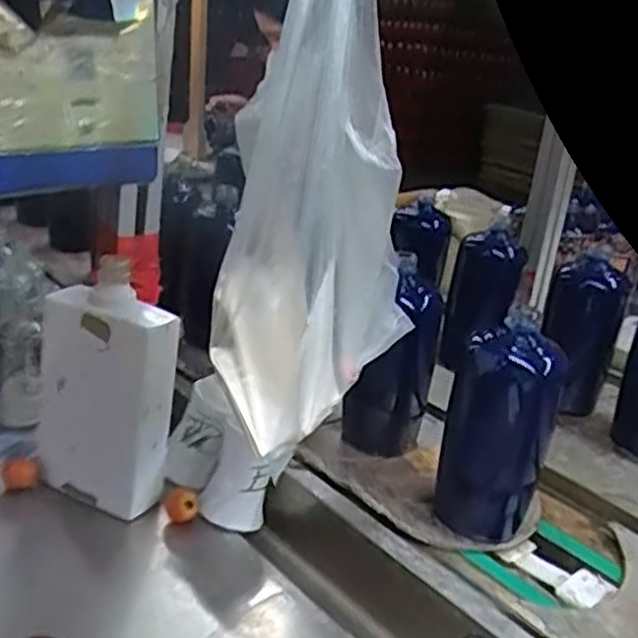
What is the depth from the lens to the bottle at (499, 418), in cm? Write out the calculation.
Edges: (522, 320), (474, 540)
True span parallel to the image plane ≈ 18.4 cm
Span in pixels = √((522 - 474)² + (540 - 320)²) = 225 px
Focal length ≈ 780 px
Depth = focal length · true span / span in pixels = 780 · 18.4 / 225 = 63.8 cm
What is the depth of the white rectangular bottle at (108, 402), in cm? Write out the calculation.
Edges: (126, 285), (104, 512)
True span parallel to the image plane ≈ 18.9 cm
Span in pixels = √((126 - 104)² + (512 - 285)²) = 228 px
Depth = focal length · true span / span in pixels = 780 · 18.9 / 228 = 64.7 cm
